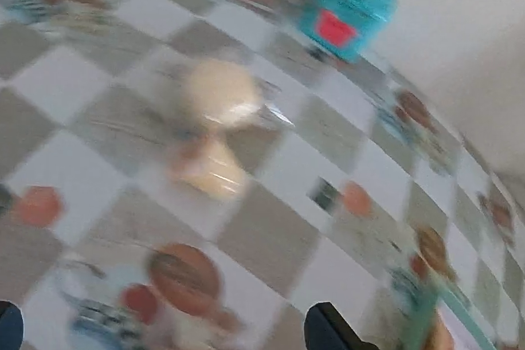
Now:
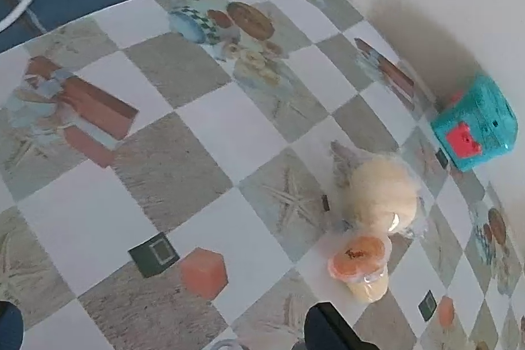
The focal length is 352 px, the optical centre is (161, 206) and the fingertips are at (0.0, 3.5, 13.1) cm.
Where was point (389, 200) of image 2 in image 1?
[212, 91]
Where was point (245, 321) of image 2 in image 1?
[85, 241]
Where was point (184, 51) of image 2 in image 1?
[16, 34]
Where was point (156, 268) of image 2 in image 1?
out of view
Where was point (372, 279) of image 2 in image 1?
[216, 169]
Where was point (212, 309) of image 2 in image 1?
[51, 235]
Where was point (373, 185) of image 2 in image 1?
[193, 83]
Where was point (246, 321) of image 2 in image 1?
[86, 240]
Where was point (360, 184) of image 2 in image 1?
[182, 87]
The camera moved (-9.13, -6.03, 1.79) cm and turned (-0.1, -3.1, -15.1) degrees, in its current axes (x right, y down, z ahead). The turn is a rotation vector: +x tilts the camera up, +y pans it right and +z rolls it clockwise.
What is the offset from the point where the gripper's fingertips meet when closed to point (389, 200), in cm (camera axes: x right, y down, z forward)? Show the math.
Match in image 1: (212, 91)
Lens distortion: too large to triangulate
Depth by eye: about 20.8 cm
Right of the camera: about 15.9 cm
Down from the camera: about -0.4 cm
From the fingertips = (right, down, depth) - fingertips = (15.9, -0.4, 20.8) - (0.0, 3.5, 13.1) = (15.9, -3.9, 7.7) cm
Is that point where the fingertips would close? no
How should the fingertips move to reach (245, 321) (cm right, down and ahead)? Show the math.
Match in image 1: (85, 241)
Lens distortion: small
Without the rotation = (85, 241) rotated by (0.1, 3.1, 15.1) degrees = (98, 222)
Disparity in x = 98 - 245 = -147 px
Pixels from centre = 98 - 161 = -63 px
Depth = (focal length * move right - pixels from centre * move ahead) / disparity = (352 * (-9.13) - (-63) * 1.79) / (-147) = (-3213.76 - (-112.77)) / (-147) = -3100.99 / (-147) = 21.1 cm
Right of the camera: about 5.3 cm
Down from the camera: about 7.3 cm
From the fingertips = (right, down, depth) - fingertips = (5.3, 7.3, 21.1) - (0.0, 3.5, 13.1) = (5.3, 3.8, 8.0) cm
Is that point where the fingertips would close? no
